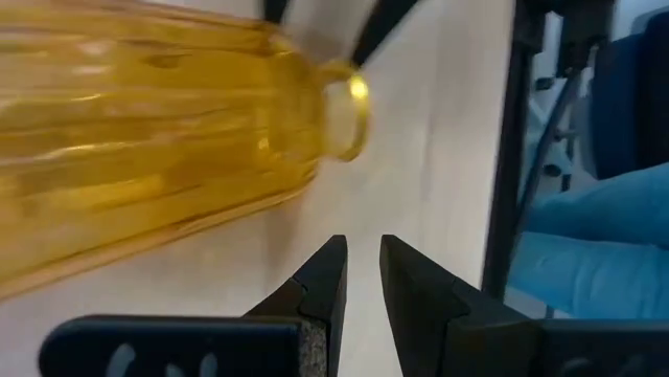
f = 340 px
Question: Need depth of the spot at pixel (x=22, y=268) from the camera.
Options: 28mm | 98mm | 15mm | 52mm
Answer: 98mm

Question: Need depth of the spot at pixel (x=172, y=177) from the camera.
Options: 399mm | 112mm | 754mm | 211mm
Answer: 112mm

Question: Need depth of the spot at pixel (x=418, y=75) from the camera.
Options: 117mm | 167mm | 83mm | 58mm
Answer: 167mm

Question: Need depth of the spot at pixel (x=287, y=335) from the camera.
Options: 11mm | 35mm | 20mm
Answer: 35mm

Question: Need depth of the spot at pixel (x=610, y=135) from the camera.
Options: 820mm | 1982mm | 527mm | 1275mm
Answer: 820mm

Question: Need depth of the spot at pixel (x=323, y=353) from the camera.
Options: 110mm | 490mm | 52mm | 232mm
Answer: 52mm

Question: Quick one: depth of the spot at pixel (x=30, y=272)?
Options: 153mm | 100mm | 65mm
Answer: 100mm

